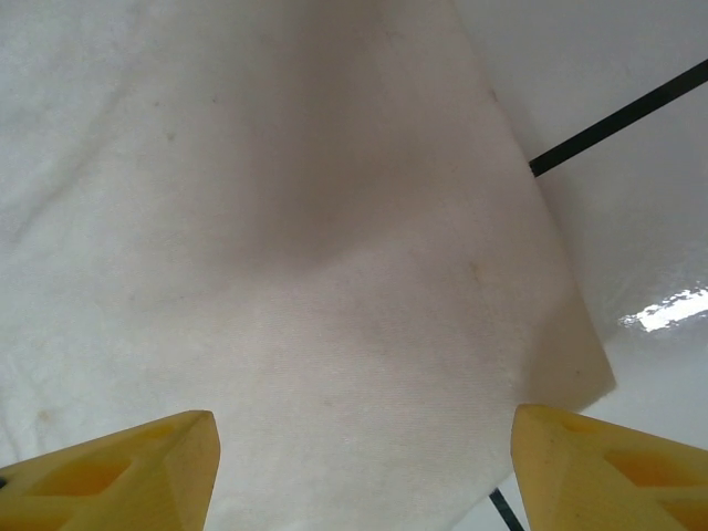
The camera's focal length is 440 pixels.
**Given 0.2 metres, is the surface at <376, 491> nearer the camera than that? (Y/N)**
Y

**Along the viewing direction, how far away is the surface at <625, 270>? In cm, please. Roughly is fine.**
The surface at <625, 270> sits about 10 centimetres away.

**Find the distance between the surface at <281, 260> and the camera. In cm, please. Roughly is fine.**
Somewhere near 13 centimetres.

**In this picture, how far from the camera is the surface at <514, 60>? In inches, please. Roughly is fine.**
The surface at <514, 60> sits about 4 inches away.

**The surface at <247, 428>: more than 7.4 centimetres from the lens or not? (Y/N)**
Y

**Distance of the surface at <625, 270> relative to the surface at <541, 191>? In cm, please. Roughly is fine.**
approx 3 centimetres

